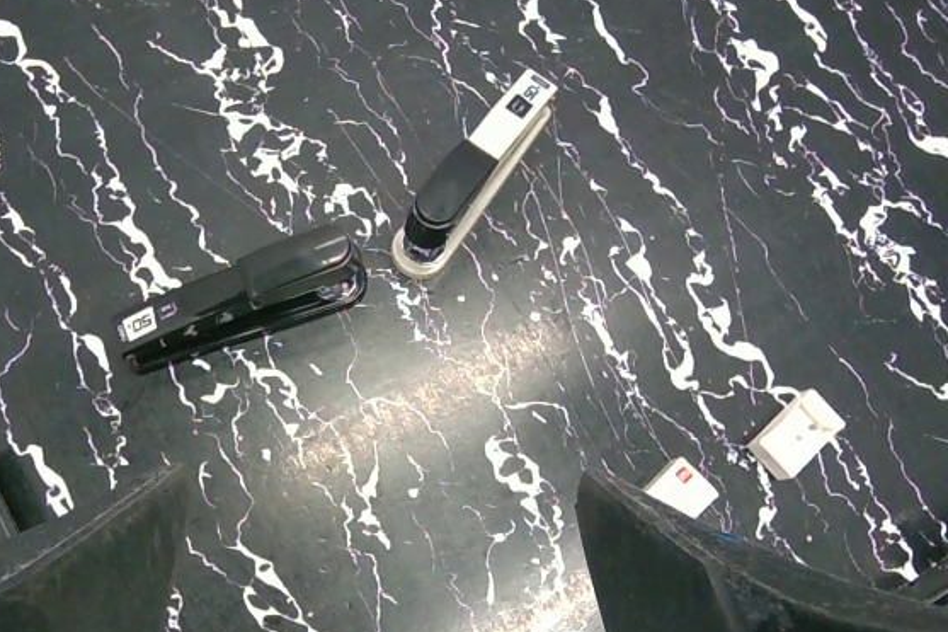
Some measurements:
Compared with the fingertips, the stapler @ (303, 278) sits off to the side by 0.046 m left.
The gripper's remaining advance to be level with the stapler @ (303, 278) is 0.201 m.
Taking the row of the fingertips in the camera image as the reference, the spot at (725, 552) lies below it.
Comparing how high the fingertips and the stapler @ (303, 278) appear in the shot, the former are lower.
